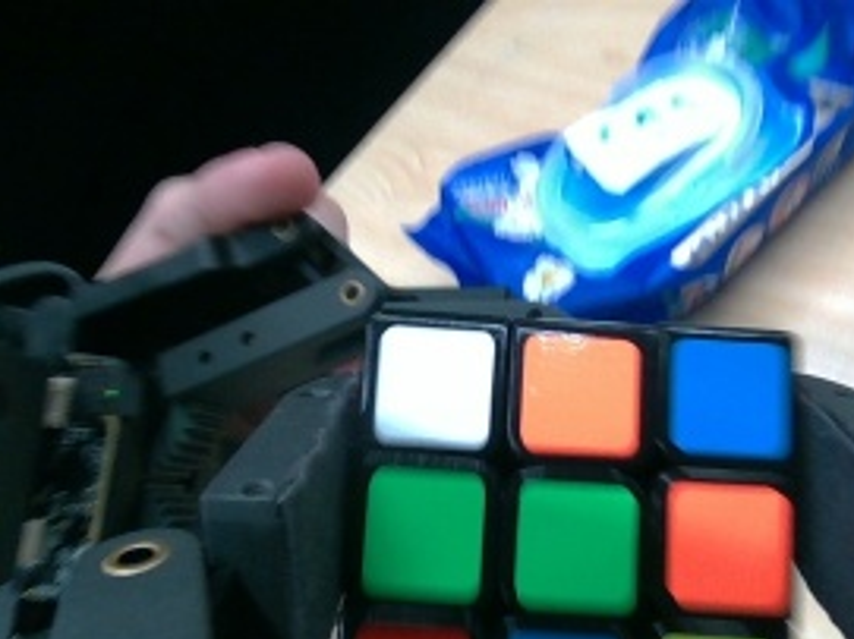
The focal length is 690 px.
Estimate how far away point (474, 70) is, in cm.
46.8
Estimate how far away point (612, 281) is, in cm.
24.3
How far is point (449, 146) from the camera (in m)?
0.434
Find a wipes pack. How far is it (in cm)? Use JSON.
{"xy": [698, 174], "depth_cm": 26.2}
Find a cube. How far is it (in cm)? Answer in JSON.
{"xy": [578, 546], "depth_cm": 8.2}
